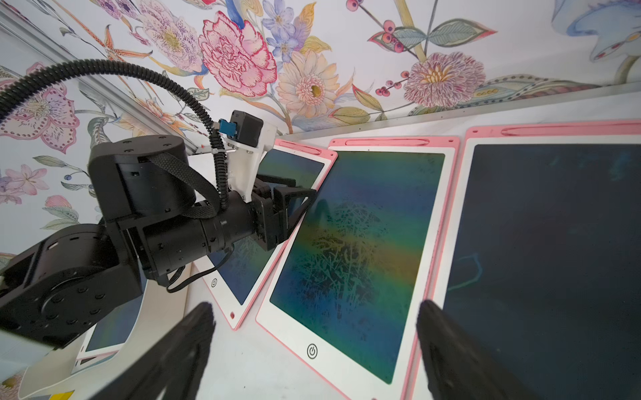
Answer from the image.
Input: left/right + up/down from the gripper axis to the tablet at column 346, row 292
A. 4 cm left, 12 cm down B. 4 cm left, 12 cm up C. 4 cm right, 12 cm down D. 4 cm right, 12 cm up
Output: C. 4 cm right, 12 cm down
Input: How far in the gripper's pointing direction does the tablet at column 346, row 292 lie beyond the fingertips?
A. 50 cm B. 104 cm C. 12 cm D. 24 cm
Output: C. 12 cm
